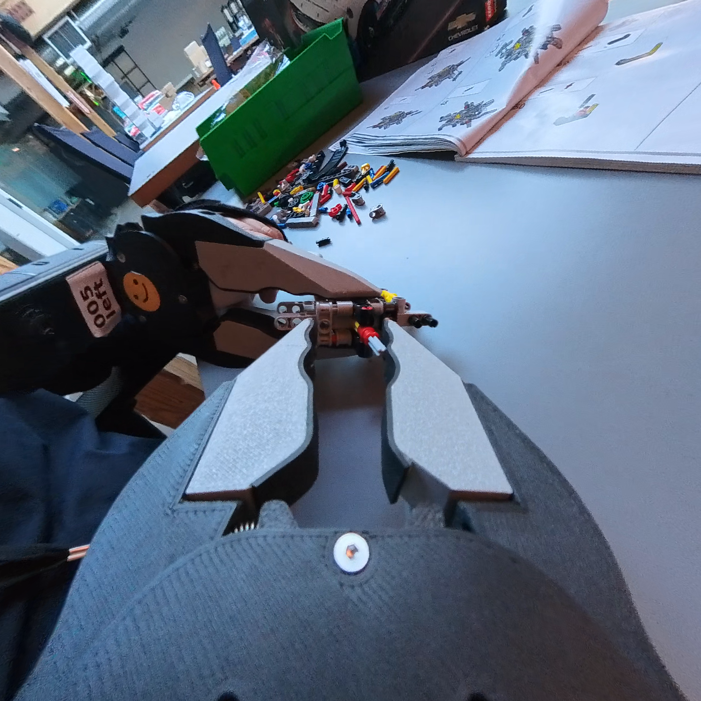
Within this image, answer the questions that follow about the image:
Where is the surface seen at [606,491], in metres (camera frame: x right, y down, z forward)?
(0.100, 0.055, 0.115)

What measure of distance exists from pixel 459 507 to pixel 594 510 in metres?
0.093

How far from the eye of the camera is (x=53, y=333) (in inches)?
5.43

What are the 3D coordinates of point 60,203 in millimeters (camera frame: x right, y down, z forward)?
(-4598, -2332, 4667)

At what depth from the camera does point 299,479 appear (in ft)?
0.233

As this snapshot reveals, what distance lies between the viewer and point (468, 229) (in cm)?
22.8

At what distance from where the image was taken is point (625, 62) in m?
0.236

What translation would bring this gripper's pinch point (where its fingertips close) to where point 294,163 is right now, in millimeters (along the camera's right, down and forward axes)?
(-93, -298, 337)

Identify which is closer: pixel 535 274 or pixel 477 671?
pixel 477 671

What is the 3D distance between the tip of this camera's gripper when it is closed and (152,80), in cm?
733.7

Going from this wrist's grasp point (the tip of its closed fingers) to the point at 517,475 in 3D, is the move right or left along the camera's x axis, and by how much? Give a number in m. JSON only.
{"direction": "right", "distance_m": 0.038}

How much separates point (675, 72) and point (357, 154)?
305 mm

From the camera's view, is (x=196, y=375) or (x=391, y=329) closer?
(x=391, y=329)

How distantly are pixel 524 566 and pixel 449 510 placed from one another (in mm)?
17

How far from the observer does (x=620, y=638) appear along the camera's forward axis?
4.4 cm

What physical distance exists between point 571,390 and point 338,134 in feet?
1.727

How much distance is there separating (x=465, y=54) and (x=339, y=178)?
0.232 metres

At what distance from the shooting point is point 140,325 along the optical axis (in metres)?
0.195

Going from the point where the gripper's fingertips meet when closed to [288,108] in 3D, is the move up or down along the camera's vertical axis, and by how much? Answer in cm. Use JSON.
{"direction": "up", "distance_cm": 37.5}

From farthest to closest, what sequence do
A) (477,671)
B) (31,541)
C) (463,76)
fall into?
(463,76) → (31,541) → (477,671)

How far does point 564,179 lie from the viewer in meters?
0.210

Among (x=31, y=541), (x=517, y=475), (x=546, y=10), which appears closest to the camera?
(x=517, y=475)

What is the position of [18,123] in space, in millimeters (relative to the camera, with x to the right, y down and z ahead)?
(-5058, -3454, 4484)

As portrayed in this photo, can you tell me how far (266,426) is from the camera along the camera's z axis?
0.078 metres

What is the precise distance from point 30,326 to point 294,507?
154 mm

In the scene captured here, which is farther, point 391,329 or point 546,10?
point 546,10

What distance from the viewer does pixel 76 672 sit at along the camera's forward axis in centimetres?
3.9
